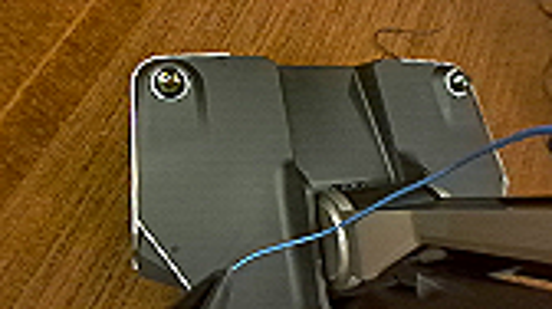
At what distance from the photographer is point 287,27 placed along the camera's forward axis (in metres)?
0.839

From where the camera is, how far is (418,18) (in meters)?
0.985

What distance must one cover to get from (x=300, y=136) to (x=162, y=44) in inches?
18.10

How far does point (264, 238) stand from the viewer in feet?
1.323

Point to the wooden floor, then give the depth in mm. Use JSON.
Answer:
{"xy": [67, 123], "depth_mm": 654}

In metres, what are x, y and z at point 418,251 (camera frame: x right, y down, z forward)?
(0.130, 0.088, 0.271)

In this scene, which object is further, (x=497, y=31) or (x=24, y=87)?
(x=497, y=31)

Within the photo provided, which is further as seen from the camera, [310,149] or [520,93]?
[520,93]

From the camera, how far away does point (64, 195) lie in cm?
62.9

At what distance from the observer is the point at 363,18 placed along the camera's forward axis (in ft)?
2.997

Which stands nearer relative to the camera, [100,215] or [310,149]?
[310,149]

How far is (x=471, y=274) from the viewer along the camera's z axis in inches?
9.48

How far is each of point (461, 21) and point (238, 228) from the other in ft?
3.527

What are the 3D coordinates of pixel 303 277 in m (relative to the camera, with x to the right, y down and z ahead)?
(0.037, 0.163, 0.394)

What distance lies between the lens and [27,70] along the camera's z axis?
64.7cm

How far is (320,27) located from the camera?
0.870 metres

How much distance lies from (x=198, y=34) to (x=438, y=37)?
0.781m

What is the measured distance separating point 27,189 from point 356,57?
879 mm
